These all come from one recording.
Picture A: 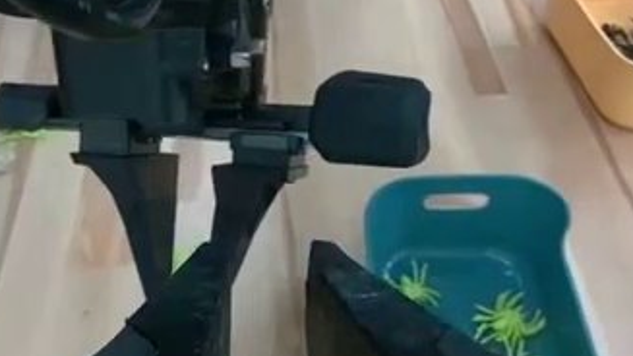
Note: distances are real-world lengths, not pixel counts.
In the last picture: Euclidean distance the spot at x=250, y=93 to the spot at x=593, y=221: 9.8 in
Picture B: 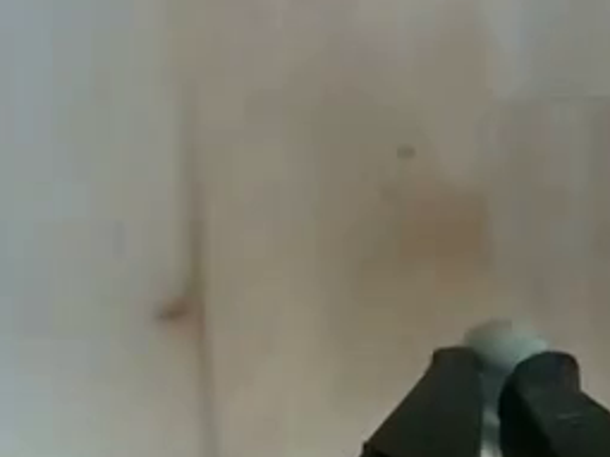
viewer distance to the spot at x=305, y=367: 4.8 in
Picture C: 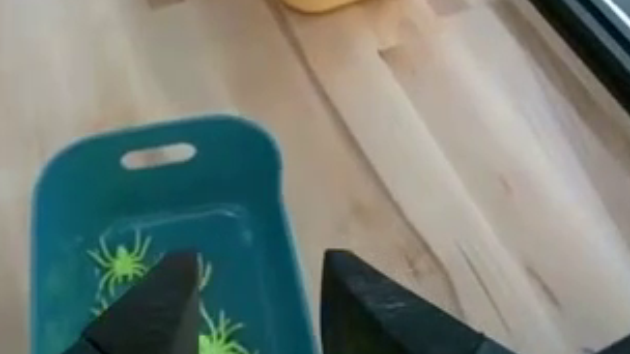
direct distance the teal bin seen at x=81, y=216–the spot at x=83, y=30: 5.9 in
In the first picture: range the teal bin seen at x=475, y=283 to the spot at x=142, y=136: 8.2 in
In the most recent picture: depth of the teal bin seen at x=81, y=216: 11.6 in
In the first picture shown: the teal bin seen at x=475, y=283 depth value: 14.6 in
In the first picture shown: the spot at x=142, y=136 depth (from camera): 10.4 in
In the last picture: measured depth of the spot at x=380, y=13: 15.9 in
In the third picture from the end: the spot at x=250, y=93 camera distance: 10.1 in
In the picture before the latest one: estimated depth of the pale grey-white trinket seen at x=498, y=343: 4.4 in
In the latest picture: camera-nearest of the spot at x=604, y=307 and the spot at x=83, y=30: The spot at x=604, y=307
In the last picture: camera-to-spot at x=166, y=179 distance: 12.0 in
